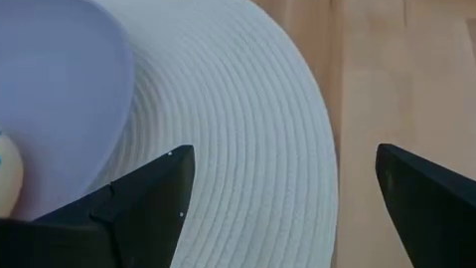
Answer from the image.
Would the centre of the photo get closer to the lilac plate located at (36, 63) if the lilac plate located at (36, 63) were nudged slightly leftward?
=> No
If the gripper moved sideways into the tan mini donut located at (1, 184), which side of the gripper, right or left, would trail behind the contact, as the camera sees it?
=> Right
